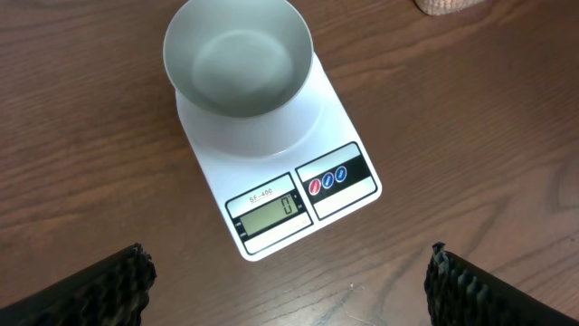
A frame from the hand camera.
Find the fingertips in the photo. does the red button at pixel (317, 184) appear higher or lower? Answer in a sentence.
The red button at pixel (317, 184) is higher in the photo.
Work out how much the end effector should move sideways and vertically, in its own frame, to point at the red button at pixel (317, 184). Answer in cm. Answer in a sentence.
To line the gripper up with the red button at pixel (317, 184) in its own frame, it should move 2 cm to the right and 7 cm down.
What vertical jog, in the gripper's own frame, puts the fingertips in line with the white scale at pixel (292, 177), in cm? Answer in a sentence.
The up/down move of the end effector in its own frame that lines it up with the white scale at pixel (292, 177) is 6 cm down.
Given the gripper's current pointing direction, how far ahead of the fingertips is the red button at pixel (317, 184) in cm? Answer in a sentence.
In the gripper's forward direction, the gap from the tips to the red button at pixel (317, 184) measures 18 cm.
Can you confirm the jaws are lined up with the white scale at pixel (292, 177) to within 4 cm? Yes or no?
No
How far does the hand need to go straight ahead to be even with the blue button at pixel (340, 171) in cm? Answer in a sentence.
Along the tool axis, the blue button at pixel (340, 171) sits beyond the tool tip by 19 cm.
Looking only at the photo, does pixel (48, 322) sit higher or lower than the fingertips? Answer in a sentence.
In the photo, pixel (48, 322) appears lower than the fingertips.
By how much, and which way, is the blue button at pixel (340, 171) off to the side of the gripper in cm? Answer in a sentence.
Lining my fingers up with the blue button at pixel (340, 171) takes a sideways move of 5 cm to the right.
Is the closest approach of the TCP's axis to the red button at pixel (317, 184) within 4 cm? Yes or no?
No
